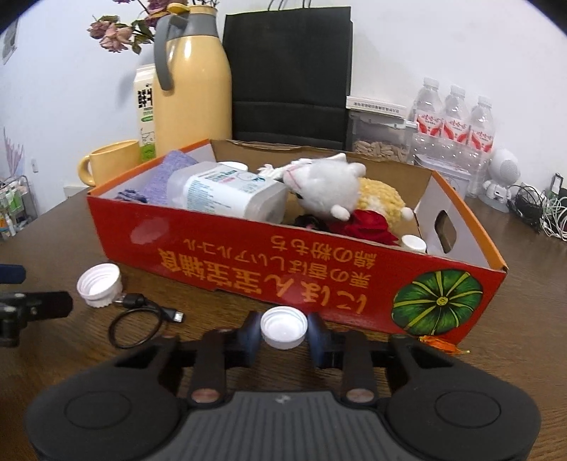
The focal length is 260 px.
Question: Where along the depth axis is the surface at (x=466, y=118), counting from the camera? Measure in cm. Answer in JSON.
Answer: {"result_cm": 38.6}

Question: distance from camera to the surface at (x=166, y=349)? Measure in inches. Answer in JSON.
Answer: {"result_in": 3.0}

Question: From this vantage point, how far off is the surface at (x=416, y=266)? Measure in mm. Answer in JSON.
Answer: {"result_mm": 130}

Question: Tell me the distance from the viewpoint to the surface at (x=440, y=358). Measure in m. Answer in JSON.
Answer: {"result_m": 0.069}

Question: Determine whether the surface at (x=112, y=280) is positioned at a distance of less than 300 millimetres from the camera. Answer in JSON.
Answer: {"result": true}

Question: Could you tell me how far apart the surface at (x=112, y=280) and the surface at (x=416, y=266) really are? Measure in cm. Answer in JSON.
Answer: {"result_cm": 21.3}

